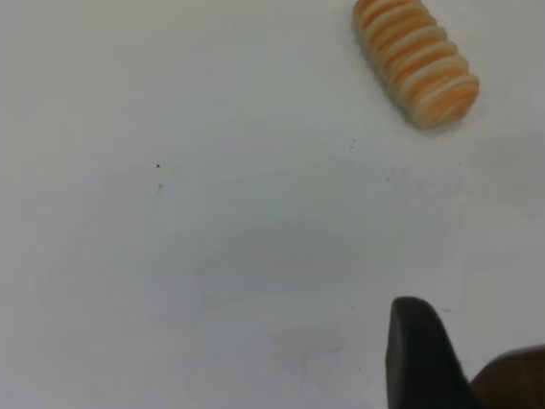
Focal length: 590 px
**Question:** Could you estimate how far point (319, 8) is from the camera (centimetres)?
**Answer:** 56.8 centimetres.

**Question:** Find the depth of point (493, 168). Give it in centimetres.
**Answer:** 47.9 centimetres.

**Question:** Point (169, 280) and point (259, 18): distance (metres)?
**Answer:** 0.271 metres.

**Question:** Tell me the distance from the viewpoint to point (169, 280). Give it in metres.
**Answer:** 0.458 metres.

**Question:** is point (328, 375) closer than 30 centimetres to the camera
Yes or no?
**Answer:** No.

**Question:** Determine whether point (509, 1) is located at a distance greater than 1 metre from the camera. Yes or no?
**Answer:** No.

